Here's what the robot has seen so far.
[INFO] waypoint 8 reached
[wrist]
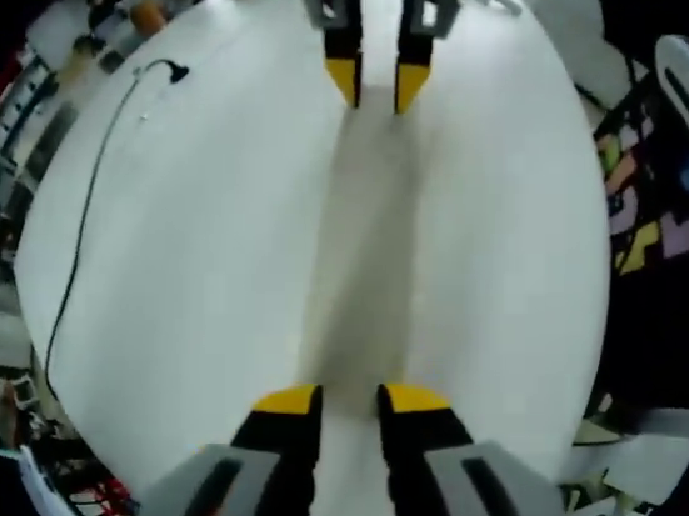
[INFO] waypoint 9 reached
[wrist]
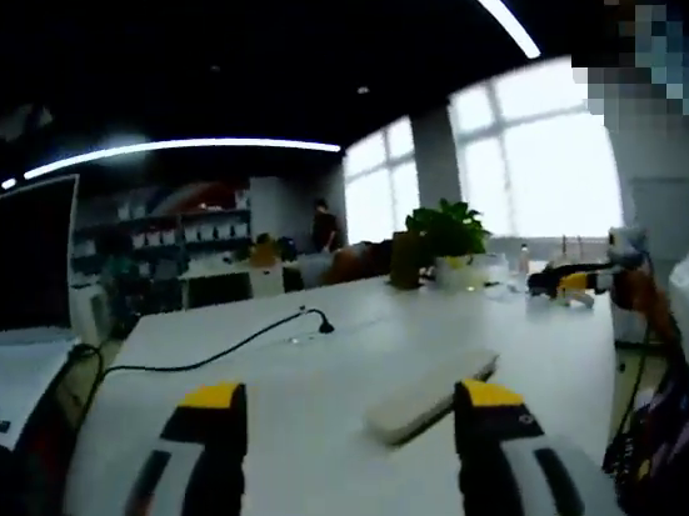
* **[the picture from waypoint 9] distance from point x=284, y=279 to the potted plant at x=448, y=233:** 2307mm
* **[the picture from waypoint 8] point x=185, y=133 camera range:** 229mm
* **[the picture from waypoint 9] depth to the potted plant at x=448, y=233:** 1027mm
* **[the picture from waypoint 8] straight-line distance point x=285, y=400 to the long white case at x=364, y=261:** 78mm
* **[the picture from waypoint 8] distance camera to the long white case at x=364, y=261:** 135mm
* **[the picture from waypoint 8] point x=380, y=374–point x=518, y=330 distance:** 105mm
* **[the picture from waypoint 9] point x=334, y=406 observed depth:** 305mm
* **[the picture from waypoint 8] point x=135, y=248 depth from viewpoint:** 193mm
